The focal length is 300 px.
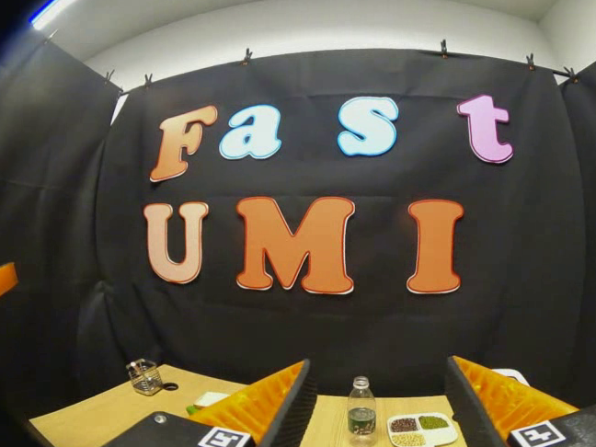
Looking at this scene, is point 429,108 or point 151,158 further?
point 151,158

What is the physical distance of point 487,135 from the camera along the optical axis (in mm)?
761

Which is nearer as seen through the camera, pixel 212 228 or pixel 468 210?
pixel 468 210

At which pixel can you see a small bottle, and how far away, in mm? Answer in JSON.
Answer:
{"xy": [361, 413], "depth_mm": 451}

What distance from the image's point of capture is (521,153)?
727 mm

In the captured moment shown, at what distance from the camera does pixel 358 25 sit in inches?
43.73

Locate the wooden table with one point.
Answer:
[79, 425]

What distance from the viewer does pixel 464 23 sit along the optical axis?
95.8cm

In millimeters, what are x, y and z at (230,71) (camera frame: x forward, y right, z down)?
(1022, -314, -680)

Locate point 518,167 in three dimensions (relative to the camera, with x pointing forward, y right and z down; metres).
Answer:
(0.722, 0.678, -0.214)

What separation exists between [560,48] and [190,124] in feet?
5.858

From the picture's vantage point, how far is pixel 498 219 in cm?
71.8

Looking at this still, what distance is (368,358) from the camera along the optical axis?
0.761 m

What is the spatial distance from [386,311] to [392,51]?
3.396ft

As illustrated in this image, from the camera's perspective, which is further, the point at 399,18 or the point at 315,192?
the point at 399,18

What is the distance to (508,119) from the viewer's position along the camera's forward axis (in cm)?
75.0

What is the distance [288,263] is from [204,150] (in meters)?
0.528

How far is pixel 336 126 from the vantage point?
2.866ft

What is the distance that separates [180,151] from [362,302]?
0.846m
